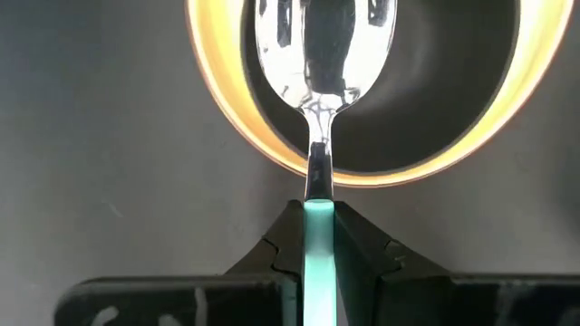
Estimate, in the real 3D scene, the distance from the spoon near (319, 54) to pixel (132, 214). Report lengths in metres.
0.256 metres

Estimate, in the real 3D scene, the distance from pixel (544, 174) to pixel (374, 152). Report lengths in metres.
0.195 metres

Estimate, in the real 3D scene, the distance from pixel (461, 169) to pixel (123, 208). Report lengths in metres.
0.318 metres

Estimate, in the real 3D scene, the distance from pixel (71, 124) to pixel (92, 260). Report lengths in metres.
0.139 metres

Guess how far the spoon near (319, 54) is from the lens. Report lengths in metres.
0.100 metres

